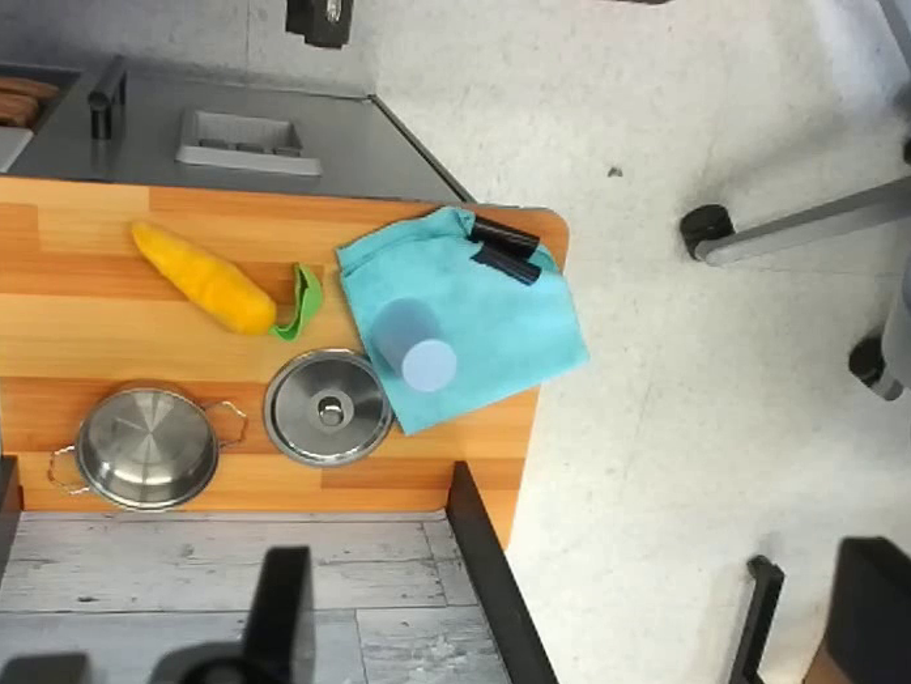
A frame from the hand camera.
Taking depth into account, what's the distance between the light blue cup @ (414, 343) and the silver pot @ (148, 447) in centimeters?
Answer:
22.2 centimeters
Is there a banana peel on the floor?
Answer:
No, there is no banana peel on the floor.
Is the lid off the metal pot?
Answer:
Yes, the pot is uncovered.
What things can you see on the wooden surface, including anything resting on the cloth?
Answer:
I can see a yellow carrot-shaped toy with a green top, a metal pot, a metal lid, a turquoise cloth, a light blue cup and two black cylindrical objects.
